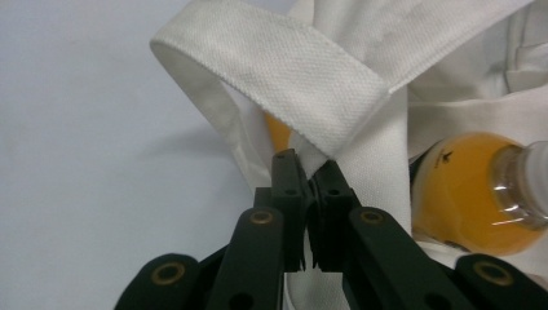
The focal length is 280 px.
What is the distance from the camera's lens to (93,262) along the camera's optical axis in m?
0.201

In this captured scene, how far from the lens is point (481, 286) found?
5.5 cm

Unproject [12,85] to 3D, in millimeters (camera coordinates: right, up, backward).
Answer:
(-205, 54, -218)

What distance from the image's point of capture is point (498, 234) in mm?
117

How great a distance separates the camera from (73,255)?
0.655ft

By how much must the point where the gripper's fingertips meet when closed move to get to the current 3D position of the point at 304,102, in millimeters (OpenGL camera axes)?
(-1, 22, 33)

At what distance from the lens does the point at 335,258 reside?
83 millimetres

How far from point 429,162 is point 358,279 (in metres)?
0.088

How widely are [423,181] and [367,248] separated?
0.297ft

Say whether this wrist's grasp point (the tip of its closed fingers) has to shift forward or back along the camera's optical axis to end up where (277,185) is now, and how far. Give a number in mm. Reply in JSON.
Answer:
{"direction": "back", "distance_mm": 28}

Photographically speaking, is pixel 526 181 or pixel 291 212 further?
pixel 526 181

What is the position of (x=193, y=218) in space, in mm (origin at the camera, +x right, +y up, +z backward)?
(-64, -50, -220)

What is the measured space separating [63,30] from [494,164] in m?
0.315

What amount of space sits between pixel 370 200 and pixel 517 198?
0.064 meters

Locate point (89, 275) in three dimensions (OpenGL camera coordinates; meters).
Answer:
(-0.132, -0.086, -0.199)

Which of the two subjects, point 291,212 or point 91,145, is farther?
point 91,145

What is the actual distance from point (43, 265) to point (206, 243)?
111mm

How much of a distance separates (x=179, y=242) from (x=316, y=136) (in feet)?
0.569

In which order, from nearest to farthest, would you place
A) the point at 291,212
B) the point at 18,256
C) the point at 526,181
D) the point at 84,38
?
the point at 291,212 → the point at 526,181 → the point at 18,256 → the point at 84,38

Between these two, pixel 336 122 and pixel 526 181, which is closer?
pixel 336 122

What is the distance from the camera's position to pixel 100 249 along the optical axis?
20.3 centimetres

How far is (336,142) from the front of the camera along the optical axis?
8.3 cm

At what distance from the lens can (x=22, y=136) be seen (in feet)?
0.692

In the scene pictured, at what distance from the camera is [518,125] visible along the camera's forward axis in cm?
19.2

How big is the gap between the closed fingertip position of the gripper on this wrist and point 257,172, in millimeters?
117

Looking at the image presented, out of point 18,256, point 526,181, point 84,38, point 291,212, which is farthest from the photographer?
point 84,38

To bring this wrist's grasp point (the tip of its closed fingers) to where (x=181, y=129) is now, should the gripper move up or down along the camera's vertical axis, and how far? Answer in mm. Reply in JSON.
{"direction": "up", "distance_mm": 29}
